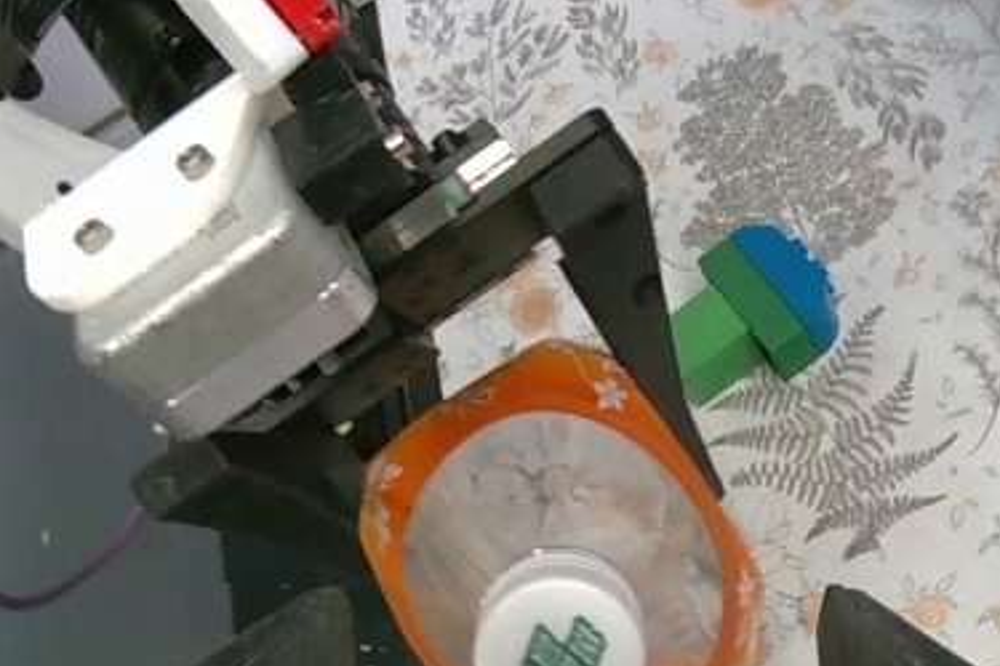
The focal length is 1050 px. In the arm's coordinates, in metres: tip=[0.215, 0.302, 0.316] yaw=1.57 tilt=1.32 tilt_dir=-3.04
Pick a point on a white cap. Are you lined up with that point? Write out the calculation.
White cap: at (561, 643)
Spot straight below the gripper: (659, 661)
Gap right in the picture ~ -0.016 m
Gap up in the picture ~ 0.004 m
Picture right, in the arm's axes = (cos(yaw), sin(yaw)) = (cos(1.57), sin(1.57)) = (0.001, 1.000)
Picture up, in the arm's axes = (-sin(yaw), cos(yaw)) = (-1.000, 0.001)
Move = gap right * picture right + gap up * picture up = -0.016 * (0.001, 1.000) + 0.004 * (-1.000, 0.001) = (-0.004, -0.016) m
Goal = tip + move = (0.215, 0.302) + (-0.004, -0.016) = (0.211, 0.286) m
Length of the move = sqrt((-0.004)**2 + (-0.016)**2) = 0.016 m
Lined up (within 0.02 m)? 0.016 < 0.02, so yes
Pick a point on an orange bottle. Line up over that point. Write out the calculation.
Orange bottle: at (569, 576)
Spot straight below the gripper: (659, 661)
Gap right in the picture ~ -0.013 m
Gap up in the picture ~ 0.014 m
Picture right, in the arm's axes = (cos(yaw), sin(yaw)) = (cos(1.57), sin(1.57)) = (0.001, 1.000)
Picture up, in the arm's axes = (-sin(yaw), cos(yaw)) = (-1.000, 0.001)
Move = gap right * picture right + gap up * picture up = -0.013 * (0.001, 1.000) + 0.014 * (-1.000, 0.001) = (-0.014, -0.013) m
Goal = tip + move = (0.215, 0.302) + (-0.014, -0.013) = (0.201, 0.289) m
Length of the move = sqrt((-0.014)**2 + (-0.013)**2) = 0.019 m
Already lined up (within 0.02 m)? 0.019 < 0.02, so yes
